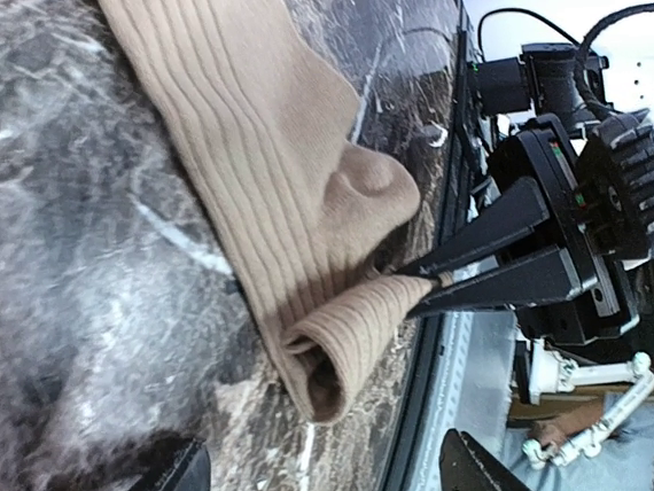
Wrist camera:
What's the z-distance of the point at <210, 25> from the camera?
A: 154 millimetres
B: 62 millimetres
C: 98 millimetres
C

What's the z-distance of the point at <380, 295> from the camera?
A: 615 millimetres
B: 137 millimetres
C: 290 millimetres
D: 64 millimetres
B

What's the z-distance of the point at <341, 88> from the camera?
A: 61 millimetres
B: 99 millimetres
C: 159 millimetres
C

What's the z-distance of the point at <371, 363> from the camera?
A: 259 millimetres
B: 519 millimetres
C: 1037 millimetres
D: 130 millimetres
D

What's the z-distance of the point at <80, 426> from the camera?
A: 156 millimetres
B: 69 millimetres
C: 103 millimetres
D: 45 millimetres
B

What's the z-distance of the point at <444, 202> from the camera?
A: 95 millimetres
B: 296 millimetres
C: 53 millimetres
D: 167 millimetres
B

